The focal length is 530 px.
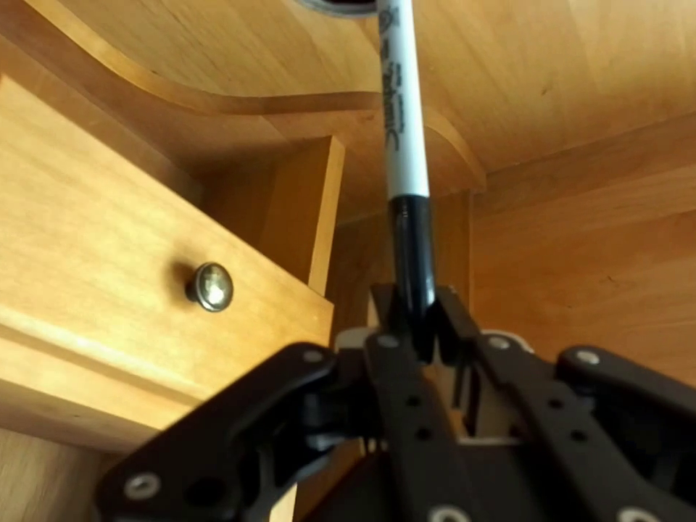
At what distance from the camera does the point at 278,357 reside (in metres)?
0.118

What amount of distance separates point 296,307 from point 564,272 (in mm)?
188

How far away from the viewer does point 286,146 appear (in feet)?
1.323

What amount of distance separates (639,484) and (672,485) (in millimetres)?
37

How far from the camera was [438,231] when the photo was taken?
0.430 metres

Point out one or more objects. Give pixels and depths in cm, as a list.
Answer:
- white marker (402,123): 16.4 cm

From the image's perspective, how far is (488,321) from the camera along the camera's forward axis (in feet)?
1.231

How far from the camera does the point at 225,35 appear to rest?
344mm

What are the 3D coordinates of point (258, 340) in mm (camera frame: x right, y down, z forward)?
(-44, 39, 258)

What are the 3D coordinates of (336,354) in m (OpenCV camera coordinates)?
(-0.003, 0.022, 0.122)

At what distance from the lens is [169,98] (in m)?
0.375

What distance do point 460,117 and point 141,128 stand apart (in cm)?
24.0

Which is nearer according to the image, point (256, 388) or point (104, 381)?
point (256, 388)

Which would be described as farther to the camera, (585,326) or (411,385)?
(585,326)

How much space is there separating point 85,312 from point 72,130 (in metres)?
0.068

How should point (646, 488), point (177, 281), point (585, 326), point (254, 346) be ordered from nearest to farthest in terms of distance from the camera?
point (646, 488), point (177, 281), point (254, 346), point (585, 326)

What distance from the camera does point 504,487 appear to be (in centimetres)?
8.7

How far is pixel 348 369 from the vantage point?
12.5 cm
